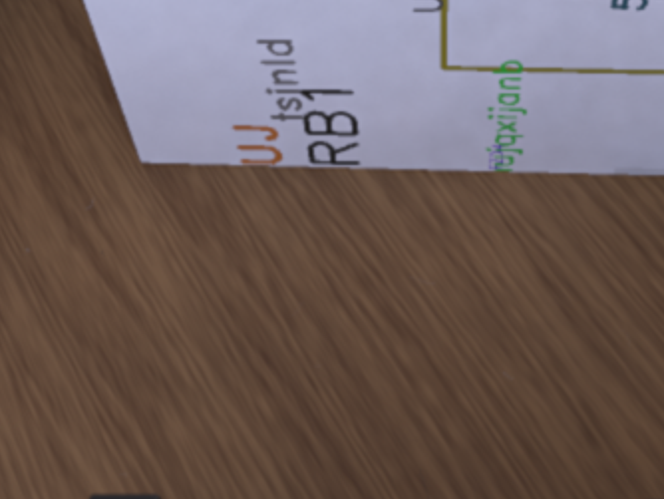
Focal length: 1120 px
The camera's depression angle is 57°.
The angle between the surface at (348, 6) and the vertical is 0°.
